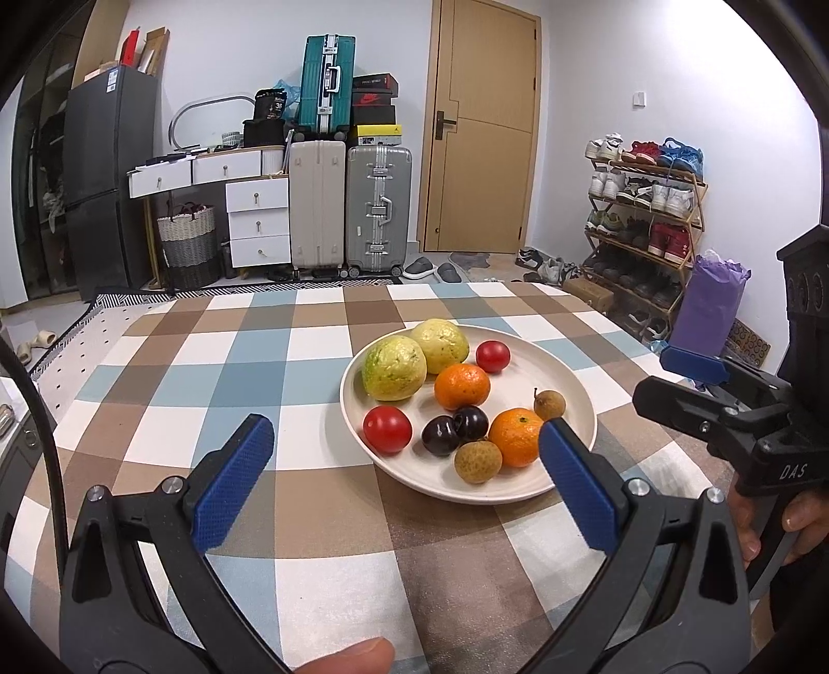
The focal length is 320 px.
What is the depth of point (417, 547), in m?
0.144
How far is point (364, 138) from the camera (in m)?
1.523
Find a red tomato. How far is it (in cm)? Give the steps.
Position in the image: (387, 429)
Opposite edges: (369, 411), (404, 447)
Span in the image = √((404 − 369)² + (447 − 411)²) = 50 px
Actual span ≈ 3.2 cm
Distance = focal length × actual span / span in the image = 320 × 3.2 / 50 = 20.5 cm
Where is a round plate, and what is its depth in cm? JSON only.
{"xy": [533, 368], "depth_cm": 28.5}
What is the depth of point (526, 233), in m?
2.453
